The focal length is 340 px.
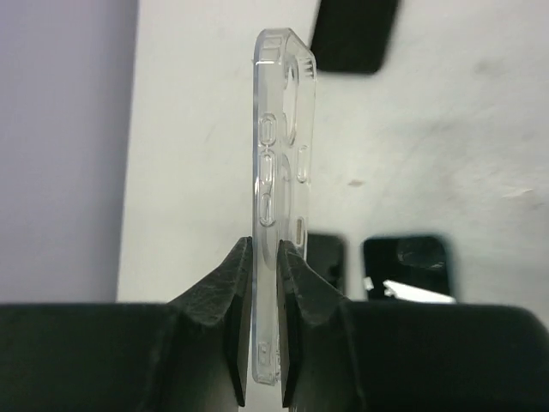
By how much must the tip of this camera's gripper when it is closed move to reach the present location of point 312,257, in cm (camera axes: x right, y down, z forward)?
(4.1, 3.1, 17.0)

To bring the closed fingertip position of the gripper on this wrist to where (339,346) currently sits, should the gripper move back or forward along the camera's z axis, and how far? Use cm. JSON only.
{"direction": "back", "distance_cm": 11.0}

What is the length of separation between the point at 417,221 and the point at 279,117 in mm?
187

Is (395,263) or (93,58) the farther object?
(93,58)

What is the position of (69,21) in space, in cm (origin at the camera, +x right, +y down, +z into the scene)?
(-29.9, -27.1, 49.3)

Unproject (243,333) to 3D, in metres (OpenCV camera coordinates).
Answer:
(-0.008, 0.035, 0.093)

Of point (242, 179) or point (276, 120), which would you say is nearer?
point (276, 120)

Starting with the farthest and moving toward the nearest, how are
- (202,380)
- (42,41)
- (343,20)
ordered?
(42,41), (343,20), (202,380)

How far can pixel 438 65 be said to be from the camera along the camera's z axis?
0.853ft

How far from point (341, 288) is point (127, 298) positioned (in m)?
0.37

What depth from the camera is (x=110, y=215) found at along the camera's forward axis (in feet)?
1.90

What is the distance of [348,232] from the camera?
30.4 centimetres

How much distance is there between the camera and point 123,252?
53.4 cm

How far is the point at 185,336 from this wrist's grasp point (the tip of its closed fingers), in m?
0.11

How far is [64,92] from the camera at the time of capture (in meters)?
0.50

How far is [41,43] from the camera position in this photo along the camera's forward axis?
1.539 feet

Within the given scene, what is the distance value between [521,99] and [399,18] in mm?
117

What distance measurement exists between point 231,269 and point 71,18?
0.56 meters

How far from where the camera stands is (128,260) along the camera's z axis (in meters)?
0.53

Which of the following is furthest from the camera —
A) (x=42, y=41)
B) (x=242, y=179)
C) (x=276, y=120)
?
(x=42, y=41)

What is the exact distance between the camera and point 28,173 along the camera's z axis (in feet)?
1.57

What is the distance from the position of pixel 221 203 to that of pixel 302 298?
32.8 centimetres

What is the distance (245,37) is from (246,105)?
79mm

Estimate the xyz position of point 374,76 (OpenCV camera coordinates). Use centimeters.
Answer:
(8.8, -11.1, 29.1)

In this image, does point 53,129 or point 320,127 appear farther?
point 53,129

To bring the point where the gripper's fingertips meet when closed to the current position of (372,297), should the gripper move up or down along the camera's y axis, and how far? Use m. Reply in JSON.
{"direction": "down", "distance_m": 0.060}

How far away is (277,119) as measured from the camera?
12.8 cm
